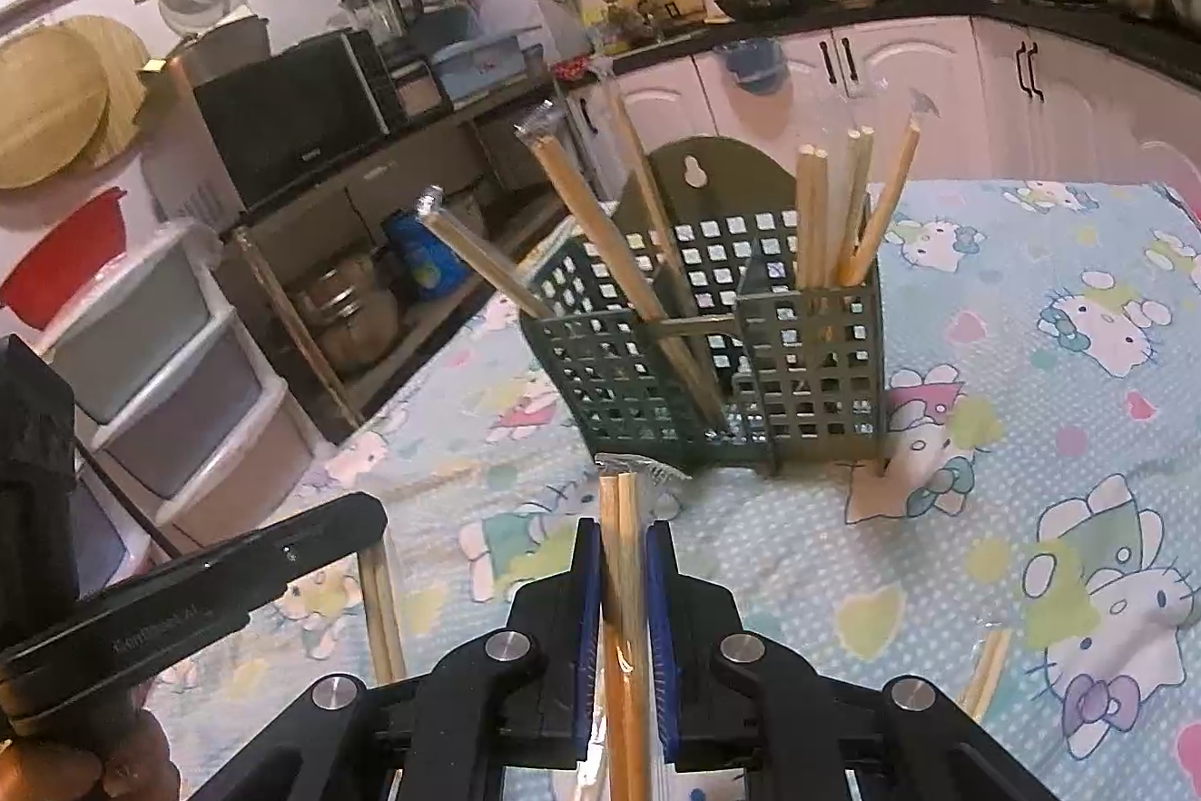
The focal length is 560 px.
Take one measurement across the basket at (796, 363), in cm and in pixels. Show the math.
True span ≈ 17.8 cm
Edge pixels: (699, 138), (704, 465)
Span in the image = √((704 - 699)² + (465 - 138)²) = 327 px
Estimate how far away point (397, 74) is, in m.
1.023
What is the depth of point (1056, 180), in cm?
81.4
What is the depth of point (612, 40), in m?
1.784
